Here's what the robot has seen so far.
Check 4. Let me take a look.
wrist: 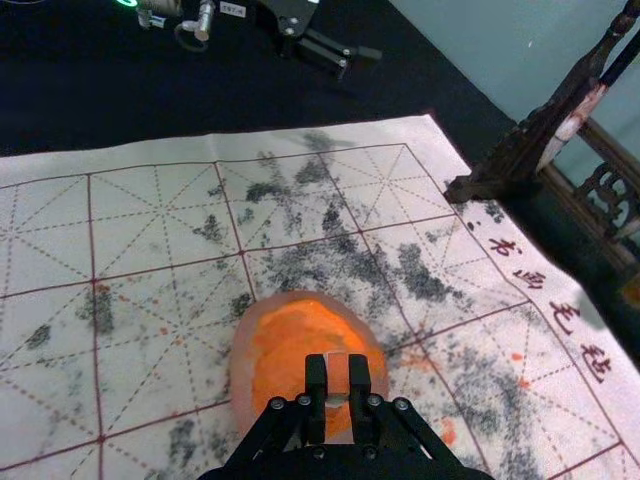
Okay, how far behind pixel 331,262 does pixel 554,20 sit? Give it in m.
Around 0.111 metres deeper.
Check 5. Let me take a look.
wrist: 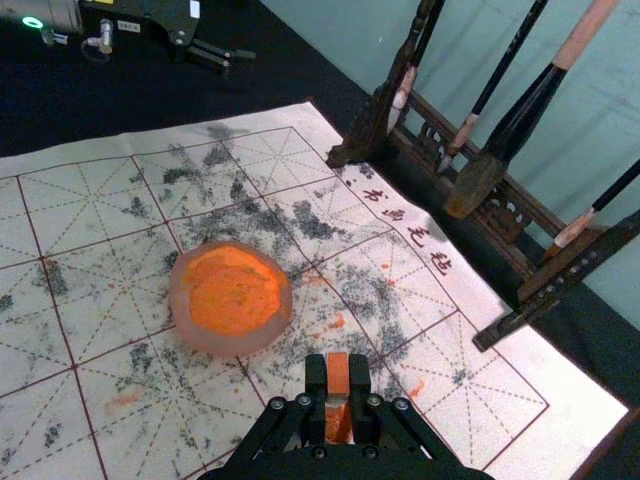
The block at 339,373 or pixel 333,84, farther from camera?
That would be pixel 333,84.
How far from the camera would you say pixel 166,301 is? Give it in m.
About 0.307 metres from the camera.
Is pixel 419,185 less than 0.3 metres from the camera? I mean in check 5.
No
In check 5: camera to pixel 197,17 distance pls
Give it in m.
Roughly 0.350 metres from the viewpoint.
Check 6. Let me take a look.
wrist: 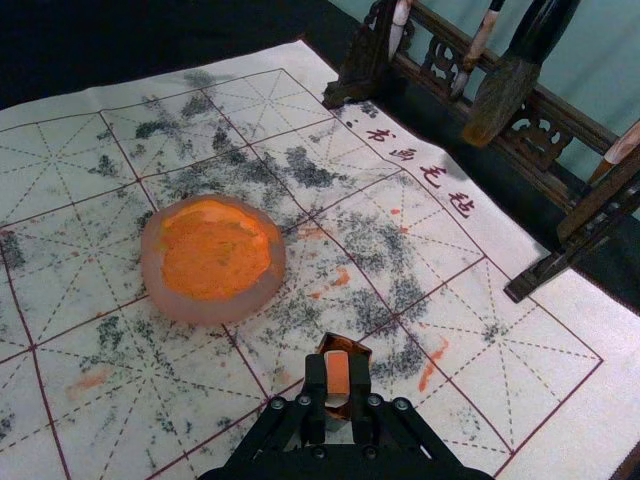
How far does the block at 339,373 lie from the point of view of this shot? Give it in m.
The camera is 0.151 metres from the block at 339,373.
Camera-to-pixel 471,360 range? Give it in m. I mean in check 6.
Around 0.250 metres.
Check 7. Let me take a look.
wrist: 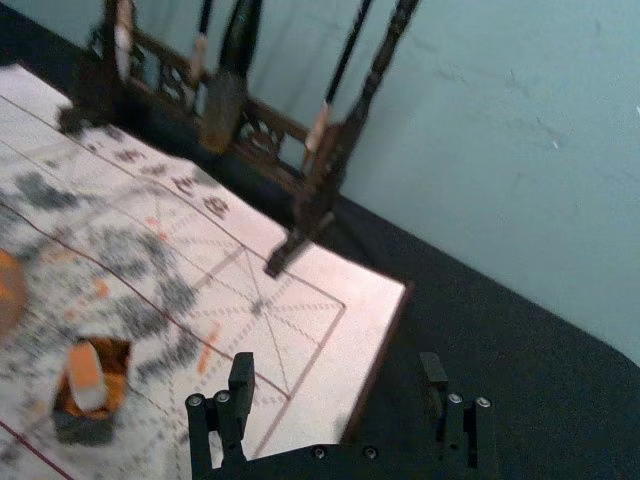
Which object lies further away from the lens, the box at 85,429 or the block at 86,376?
Farther: the box
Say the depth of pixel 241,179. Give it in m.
0.412 metres, roughly.
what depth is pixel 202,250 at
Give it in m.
0.318 metres from the camera.
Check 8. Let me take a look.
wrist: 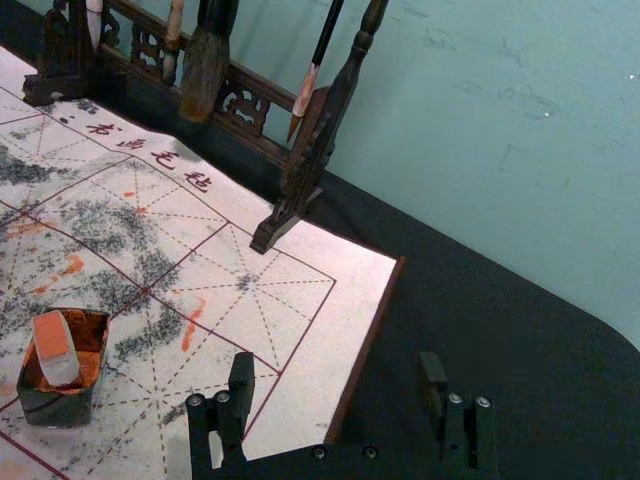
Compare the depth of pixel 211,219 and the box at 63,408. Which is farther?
Pixel 211,219, by depth.
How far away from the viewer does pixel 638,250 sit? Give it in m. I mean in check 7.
It's about 0.370 metres away.
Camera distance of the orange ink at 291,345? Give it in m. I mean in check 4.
Depth: 0.238 metres.
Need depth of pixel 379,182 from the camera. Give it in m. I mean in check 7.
About 0.438 metres from the camera.
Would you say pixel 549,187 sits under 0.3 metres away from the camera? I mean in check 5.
No
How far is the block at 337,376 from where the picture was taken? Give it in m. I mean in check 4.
Maybe 0.151 metres.
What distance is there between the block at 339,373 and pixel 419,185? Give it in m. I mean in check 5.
Straight line: 0.351 metres.
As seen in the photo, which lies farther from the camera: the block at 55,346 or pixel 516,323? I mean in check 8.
Pixel 516,323, by depth.
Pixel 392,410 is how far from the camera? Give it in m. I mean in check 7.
Roughly 0.268 metres.
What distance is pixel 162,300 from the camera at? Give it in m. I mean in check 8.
I'd estimate 0.248 metres.
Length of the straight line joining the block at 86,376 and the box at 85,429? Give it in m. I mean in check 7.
About 0.044 metres apart.
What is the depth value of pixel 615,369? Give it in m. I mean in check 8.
Estimated at 0.359 metres.
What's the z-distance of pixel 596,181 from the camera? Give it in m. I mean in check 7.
Approximately 0.357 metres.
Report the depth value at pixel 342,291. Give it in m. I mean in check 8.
About 0.307 metres from the camera.
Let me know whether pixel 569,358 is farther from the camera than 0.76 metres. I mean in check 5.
No
